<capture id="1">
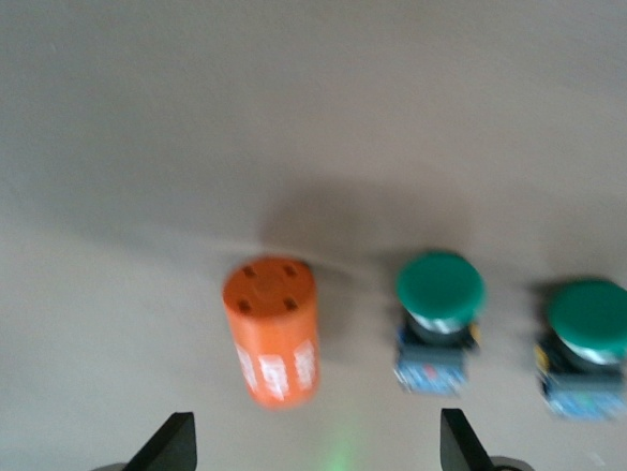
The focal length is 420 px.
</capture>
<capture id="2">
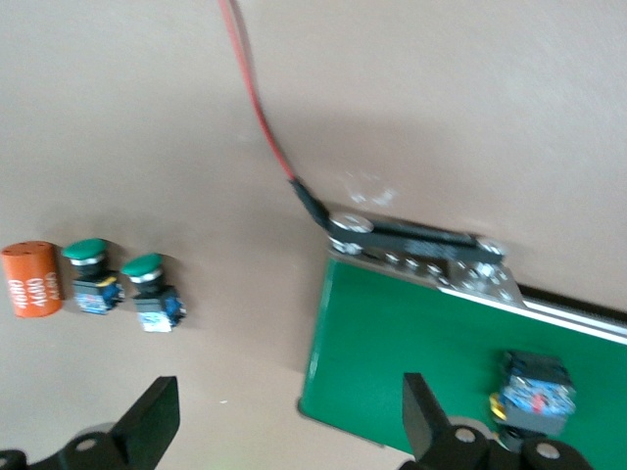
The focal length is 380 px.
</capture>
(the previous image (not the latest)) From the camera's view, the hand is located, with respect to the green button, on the left.
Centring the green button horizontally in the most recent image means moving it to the right.
